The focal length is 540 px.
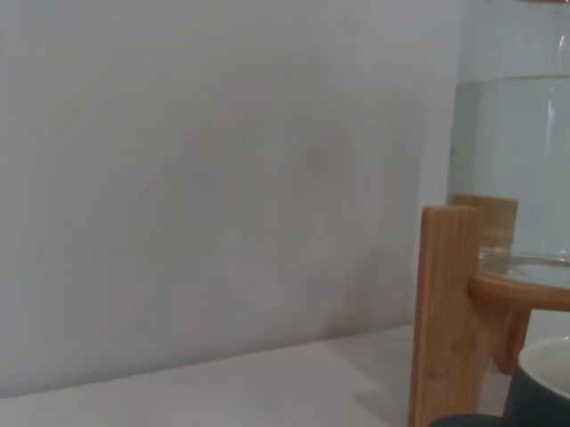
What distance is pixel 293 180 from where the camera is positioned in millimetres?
462

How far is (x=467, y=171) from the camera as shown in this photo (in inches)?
13.76

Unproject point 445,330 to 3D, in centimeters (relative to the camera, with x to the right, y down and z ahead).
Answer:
(9.8, 6.8, 32.2)

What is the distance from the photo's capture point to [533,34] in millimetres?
334

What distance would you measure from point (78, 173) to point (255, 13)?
0.578 ft

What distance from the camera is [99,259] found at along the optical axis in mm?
390

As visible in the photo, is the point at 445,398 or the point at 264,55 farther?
the point at 264,55

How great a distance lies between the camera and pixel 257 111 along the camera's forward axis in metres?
0.432

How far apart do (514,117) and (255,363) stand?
26.4 centimetres

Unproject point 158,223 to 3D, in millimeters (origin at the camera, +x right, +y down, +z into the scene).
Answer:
(-90, 6, 408)

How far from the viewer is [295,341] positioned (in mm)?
495

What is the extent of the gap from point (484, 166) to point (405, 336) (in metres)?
0.231

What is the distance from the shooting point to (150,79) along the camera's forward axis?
38.2 cm

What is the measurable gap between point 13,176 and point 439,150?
1.269 feet

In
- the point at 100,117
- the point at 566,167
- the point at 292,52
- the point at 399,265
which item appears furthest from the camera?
the point at 399,265

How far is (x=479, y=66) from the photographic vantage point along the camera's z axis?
0.344m

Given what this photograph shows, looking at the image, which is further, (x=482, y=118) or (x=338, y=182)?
(x=338, y=182)
